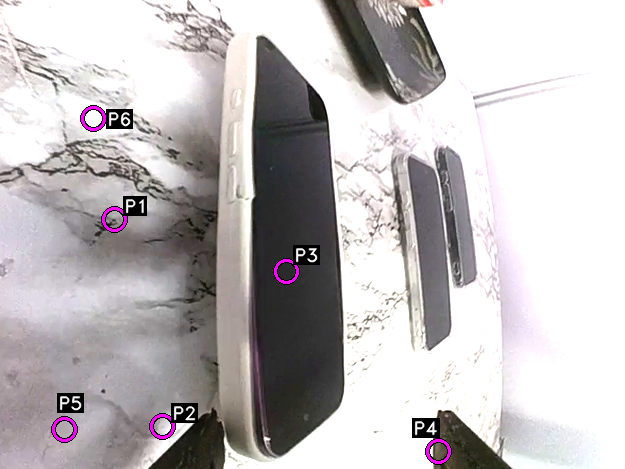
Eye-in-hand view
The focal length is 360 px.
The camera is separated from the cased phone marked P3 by 4.4 inches.
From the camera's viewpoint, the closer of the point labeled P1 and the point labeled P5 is the point labeled P5.
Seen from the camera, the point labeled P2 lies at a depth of 3.8 inches.
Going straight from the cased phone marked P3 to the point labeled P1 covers 2.2 inches.
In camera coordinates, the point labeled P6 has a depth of 3.6 inches.
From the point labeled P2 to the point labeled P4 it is 3.3 inches.
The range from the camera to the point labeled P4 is 3.3 inches.
